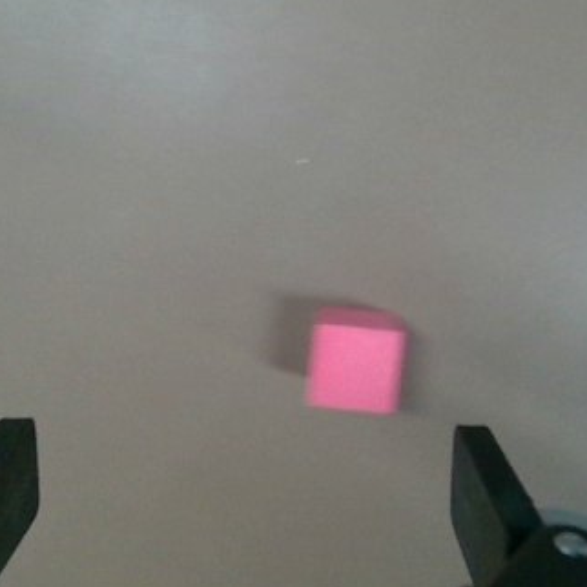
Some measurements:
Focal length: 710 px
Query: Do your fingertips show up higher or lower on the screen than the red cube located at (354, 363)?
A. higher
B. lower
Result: B
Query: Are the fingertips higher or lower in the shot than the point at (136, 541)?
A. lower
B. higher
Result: B
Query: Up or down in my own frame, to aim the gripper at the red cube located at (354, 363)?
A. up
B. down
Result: B
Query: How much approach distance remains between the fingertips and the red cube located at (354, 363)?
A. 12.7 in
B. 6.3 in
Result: A
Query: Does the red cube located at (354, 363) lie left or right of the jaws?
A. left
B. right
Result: B
